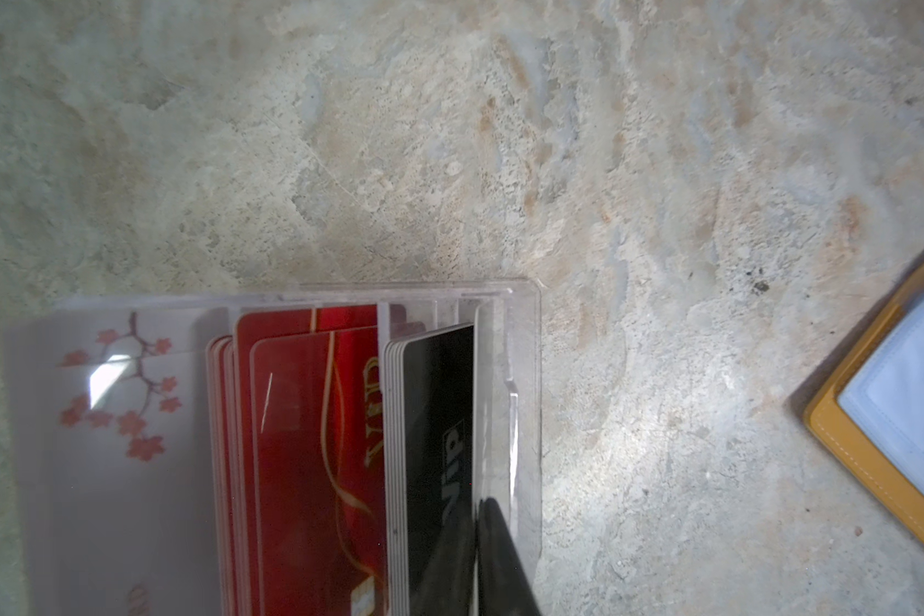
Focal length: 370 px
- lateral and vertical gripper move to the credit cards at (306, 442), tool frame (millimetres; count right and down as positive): (-39, -20)
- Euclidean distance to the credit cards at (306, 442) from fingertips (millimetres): 45
